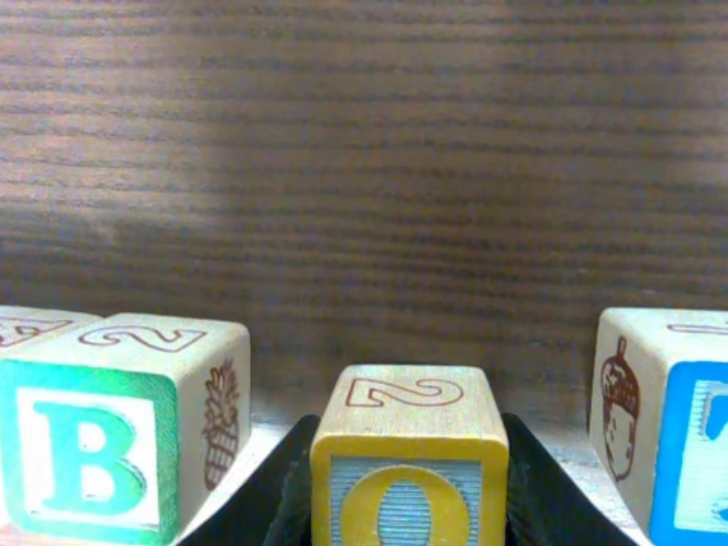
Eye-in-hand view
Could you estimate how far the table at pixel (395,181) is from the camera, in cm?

9.6 centimeters

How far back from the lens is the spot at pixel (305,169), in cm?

9.8 centimeters

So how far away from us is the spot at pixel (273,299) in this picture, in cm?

10.4 centimeters

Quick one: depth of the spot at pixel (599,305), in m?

0.094 meters

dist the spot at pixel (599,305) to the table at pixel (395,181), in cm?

4.7 centimeters

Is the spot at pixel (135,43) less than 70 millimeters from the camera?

nope

